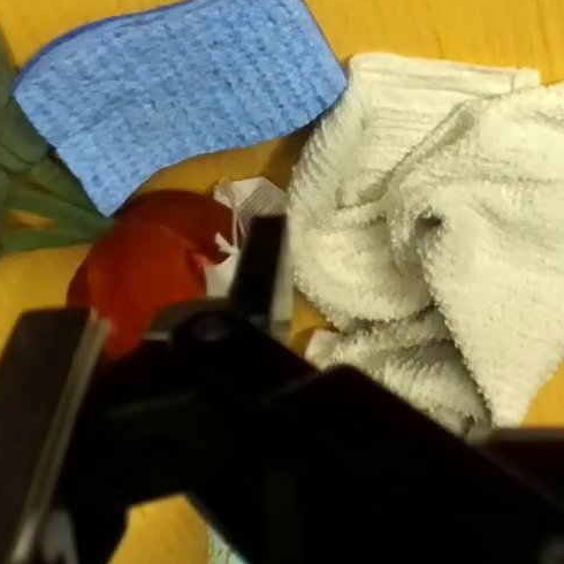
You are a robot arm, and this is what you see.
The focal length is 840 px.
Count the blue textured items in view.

There is one blue textured item.

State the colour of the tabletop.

yellow-orange

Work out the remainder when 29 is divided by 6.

5

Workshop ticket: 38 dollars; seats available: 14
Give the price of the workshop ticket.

38 dollars

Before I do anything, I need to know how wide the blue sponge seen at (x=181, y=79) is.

57 mm

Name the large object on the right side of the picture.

a crumpled white towel

